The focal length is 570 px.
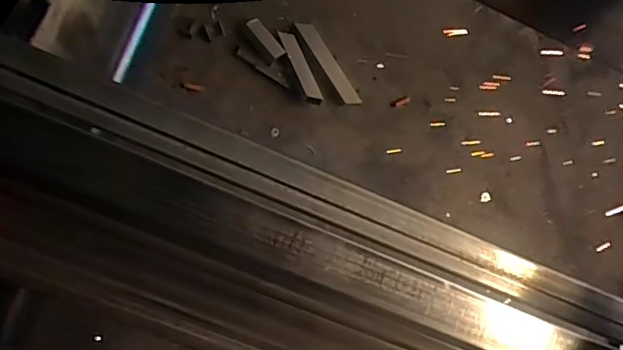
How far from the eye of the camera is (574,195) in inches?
42.63

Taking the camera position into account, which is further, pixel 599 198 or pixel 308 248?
pixel 599 198

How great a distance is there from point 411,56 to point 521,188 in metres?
0.326

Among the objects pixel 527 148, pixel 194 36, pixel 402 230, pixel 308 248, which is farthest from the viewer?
pixel 527 148

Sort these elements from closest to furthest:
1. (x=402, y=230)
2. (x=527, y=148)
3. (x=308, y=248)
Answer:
(x=308, y=248) → (x=402, y=230) → (x=527, y=148)

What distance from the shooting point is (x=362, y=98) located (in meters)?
1.023

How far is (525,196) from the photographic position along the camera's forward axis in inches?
42.52

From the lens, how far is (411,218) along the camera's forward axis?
239 mm

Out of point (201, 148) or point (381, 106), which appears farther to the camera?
point (381, 106)

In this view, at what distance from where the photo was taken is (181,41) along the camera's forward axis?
38.30 inches

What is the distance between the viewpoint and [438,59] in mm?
1068

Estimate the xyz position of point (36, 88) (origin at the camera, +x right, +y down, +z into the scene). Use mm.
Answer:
(-103, -32, 214)

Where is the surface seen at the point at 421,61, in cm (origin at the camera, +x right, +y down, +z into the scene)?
(20.5, -21.2, 106.1)

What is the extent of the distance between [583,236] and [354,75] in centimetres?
53.0

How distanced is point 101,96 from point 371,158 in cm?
84.6

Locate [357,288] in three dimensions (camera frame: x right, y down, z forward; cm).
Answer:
(1.7, 4.1, 20.8)

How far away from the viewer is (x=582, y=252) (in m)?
1.079

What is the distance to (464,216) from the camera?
105.5 cm

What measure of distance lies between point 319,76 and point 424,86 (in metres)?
0.207

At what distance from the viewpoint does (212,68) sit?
98.8 centimetres

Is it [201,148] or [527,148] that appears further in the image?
[527,148]

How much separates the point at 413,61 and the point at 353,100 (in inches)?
6.11

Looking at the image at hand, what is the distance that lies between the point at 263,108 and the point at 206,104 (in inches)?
3.91
